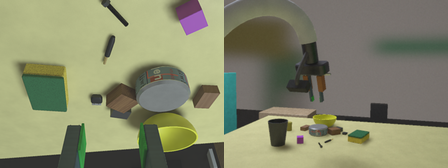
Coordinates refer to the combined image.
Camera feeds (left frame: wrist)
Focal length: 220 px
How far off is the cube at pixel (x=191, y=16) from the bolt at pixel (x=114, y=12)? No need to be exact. That's roughly 9cm.
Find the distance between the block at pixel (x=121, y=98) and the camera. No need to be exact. Looks like 36cm.
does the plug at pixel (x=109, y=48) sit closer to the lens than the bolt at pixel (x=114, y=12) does No
